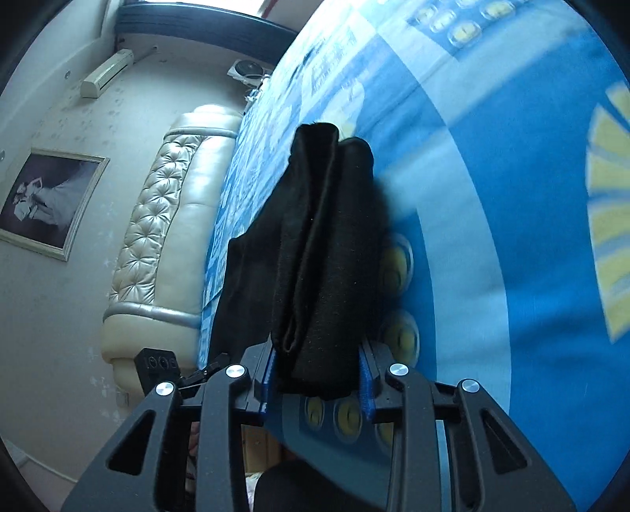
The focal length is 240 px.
[request] At what distance from the camera does the padded cream headboard located at [157, 244] appear?
[reply] about 42.3 inches
[request] what depth is the pants located at [323, 244] at
[reply] about 4.4 inches
[request] When you look at this picture and think about how far things are from the camera, which would you say is nearer, the spot at pixel [228, 176] or the spot at pixel [427, 345]?
[reply] the spot at pixel [427, 345]
[request] Tell me how far into the scene the spot at pixel [308, 358] sits, measured from the camera.
[reply] about 3.6 inches
[request] Which one's nearer, the spot at pixel [340, 250] or the spot at pixel [153, 223]?
[reply] the spot at pixel [340, 250]
[request] Of the two, the spot at pixel [141, 249] and the spot at pixel [179, 115], which is closest to the camera?
[reply] the spot at pixel [141, 249]
